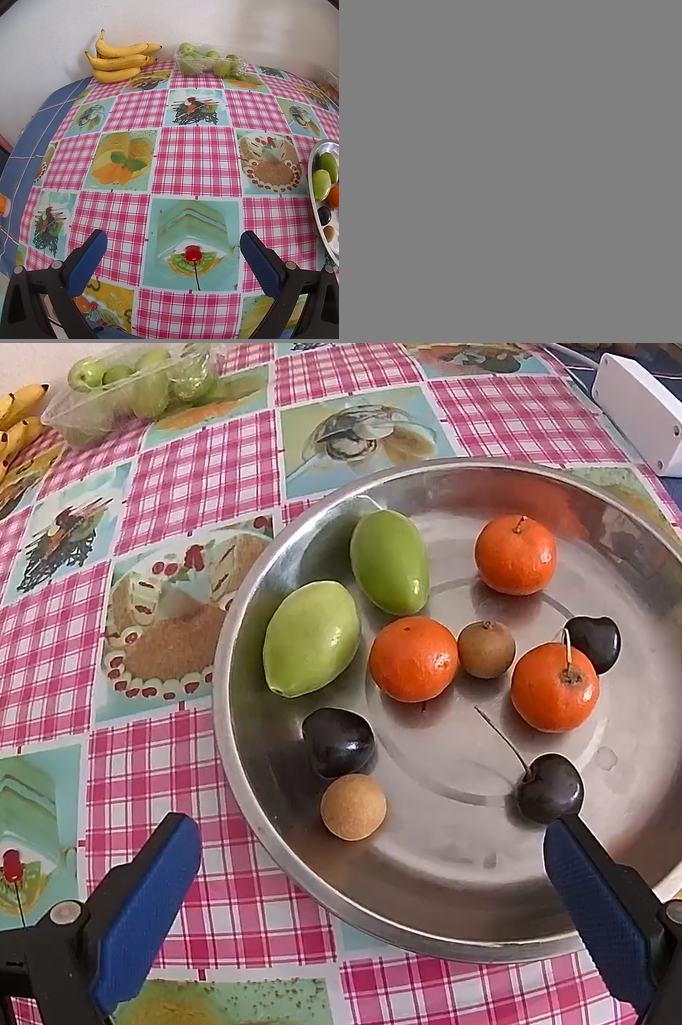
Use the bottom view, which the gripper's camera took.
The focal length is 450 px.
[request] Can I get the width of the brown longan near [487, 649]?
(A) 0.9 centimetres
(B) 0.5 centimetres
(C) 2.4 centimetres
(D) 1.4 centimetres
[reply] C
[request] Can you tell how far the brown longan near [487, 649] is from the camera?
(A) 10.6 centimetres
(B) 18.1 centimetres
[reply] B
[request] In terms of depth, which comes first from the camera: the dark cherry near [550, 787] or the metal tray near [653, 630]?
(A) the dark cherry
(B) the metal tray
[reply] A
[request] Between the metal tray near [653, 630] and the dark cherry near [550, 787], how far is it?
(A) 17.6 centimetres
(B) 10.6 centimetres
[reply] B
